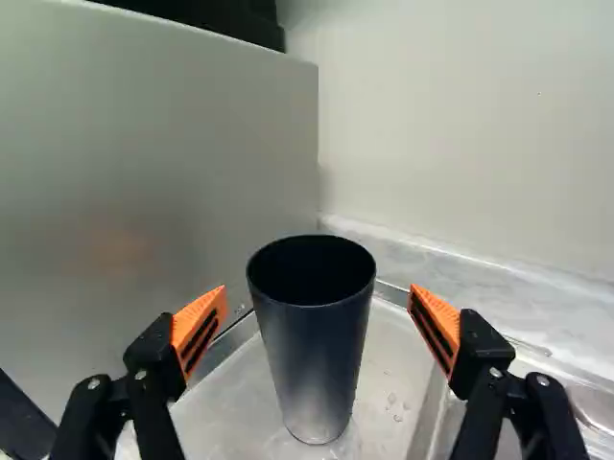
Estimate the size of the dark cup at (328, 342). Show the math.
Physical size ≈ 16.9 cm
Endpoints: (302, 236), (348, 421)
Size in pixels = √((348 − 302)² + (421 − 236)²) = 191 px
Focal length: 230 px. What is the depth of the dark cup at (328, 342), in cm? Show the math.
Depth = focal length × physical size / size in pixels = 230 × 16.9 / 191 = 20.4 cm
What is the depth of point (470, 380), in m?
0.107
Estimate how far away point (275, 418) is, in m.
0.222
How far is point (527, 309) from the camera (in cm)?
29.3
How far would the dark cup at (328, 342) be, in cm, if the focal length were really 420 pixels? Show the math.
Depth = focal length × physical size / size in pixels = 420 × 16.9 / 191 = 37.2 cm
